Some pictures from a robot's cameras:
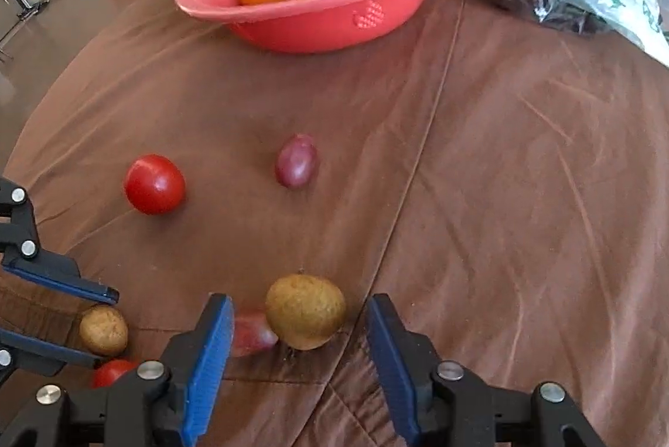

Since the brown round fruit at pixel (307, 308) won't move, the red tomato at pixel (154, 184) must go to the right in the image to meet it.
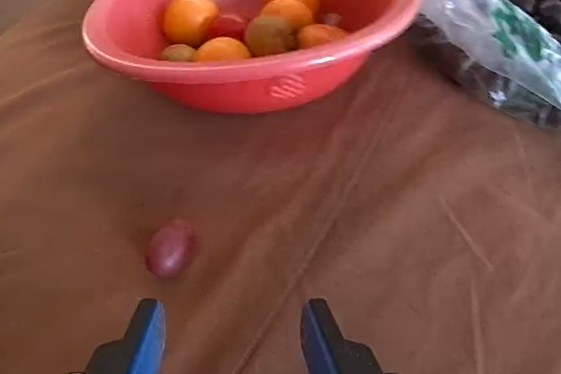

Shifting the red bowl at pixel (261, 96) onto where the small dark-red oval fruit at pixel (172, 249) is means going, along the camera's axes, 3.8cm to the left, 6.9cm down and 2.3cm back.
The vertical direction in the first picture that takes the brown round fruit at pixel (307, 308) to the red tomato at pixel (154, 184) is up.
